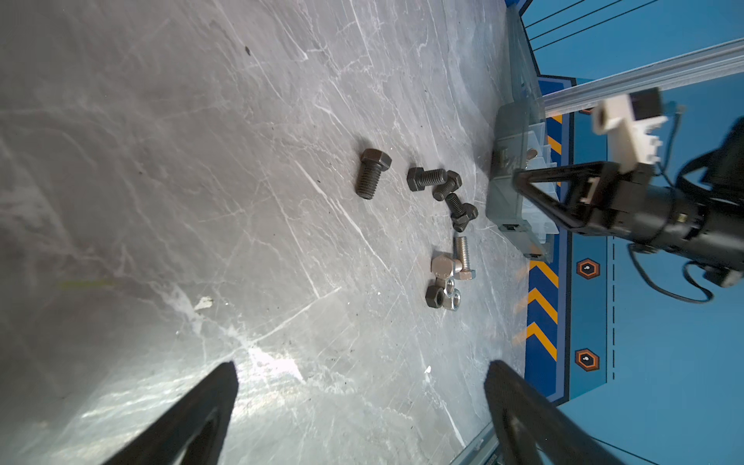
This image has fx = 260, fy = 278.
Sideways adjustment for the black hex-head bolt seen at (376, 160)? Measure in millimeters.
12mm to the right.
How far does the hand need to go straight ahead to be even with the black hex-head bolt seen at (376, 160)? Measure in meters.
Roughly 0.134m ahead of the tips.
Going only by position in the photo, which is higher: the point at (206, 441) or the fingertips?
The fingertips are higher in the photo.
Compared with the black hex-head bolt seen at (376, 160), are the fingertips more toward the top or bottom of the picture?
The fingertips are closer to the bottom edge than the black hex-head bolt seen at (376, 160).
